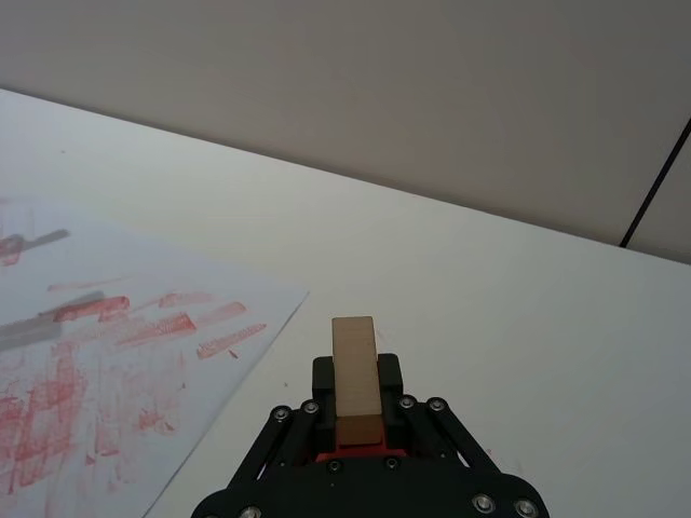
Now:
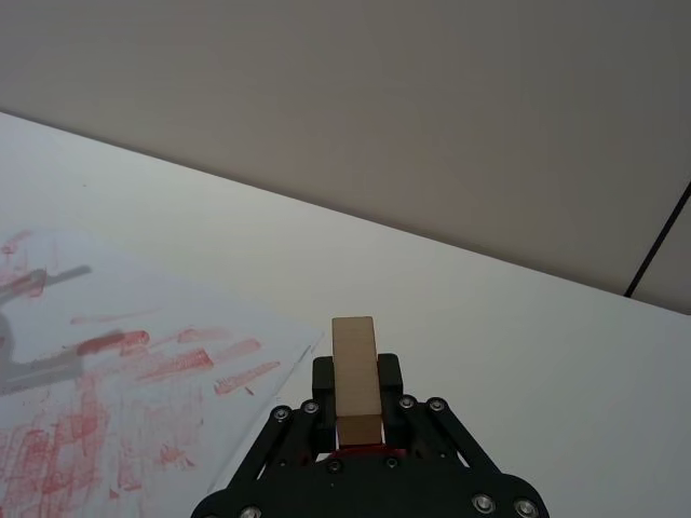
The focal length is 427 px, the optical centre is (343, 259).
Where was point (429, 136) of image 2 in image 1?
[421, 86]
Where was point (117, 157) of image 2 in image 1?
[98, 122]
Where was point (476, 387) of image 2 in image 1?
[471, 347]
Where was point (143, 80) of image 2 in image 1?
[119, 38]
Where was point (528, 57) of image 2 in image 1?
out of view
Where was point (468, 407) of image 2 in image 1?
[462, 367]
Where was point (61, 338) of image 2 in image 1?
[37, 305]
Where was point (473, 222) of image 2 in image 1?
[469, 179]
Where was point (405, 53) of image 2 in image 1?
out of view
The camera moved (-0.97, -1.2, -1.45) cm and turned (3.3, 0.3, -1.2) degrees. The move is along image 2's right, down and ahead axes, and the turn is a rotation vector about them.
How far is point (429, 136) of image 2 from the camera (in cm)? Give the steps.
In image 1: (421, 86)
Lens distortion: small
With the camera's turn undone = (421, 86) rotated by (-3.3, -0.3, 1.2) degrees = (420, 116)
Disparity in y = 116 - 136 = -20 px
Pixels from centre = 116 - 259 = -143 px
Depth = (focal length * move down - pixels from centre * move ahead) / disparity = (427 * (-1.2) - (-143) * (-1.45)) / (-20) = (-512.4 - 207.35) / (-20) = -719.75 / (-20) = 36.0 cm
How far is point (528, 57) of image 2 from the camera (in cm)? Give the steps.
In image 1: out of view, so can't triangulate
Depth by eye ~ 28.8 cm
